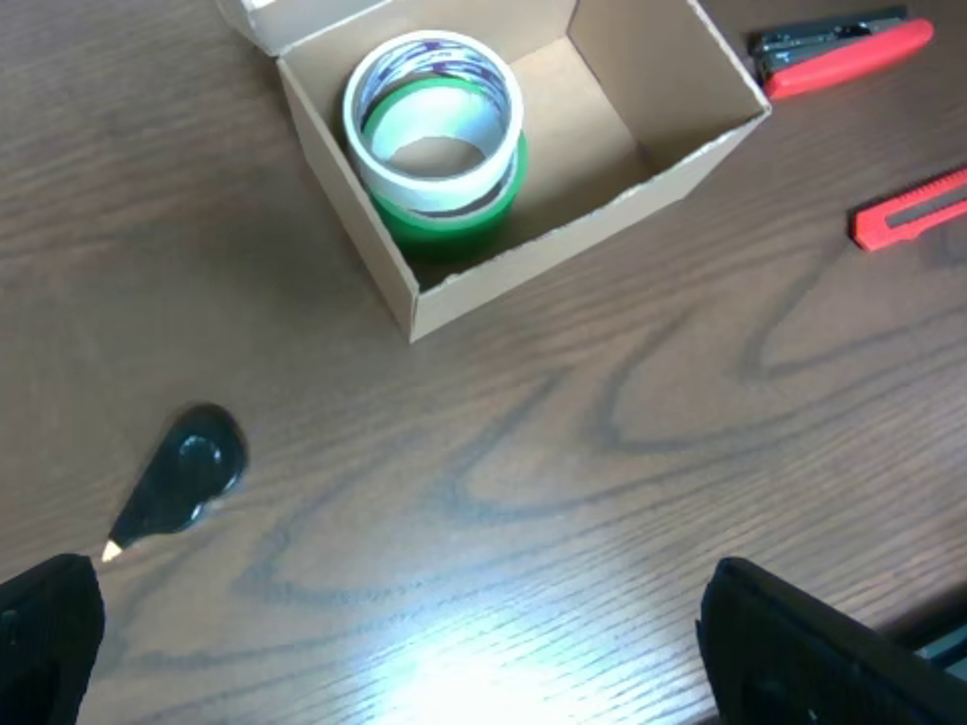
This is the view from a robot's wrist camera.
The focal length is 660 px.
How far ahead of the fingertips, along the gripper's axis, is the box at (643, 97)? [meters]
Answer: 0.34m along the approach axis.
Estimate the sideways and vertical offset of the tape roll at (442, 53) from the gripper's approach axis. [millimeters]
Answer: The gripper should go 24mm to the right and 68mm up.
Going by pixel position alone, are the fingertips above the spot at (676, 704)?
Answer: Yes.
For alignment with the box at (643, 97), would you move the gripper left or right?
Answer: The answer is right.
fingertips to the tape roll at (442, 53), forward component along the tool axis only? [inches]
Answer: About 12in.
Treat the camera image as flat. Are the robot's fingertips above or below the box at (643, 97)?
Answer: In the camera image, the robot's fingertips are below the box at (643, 97).
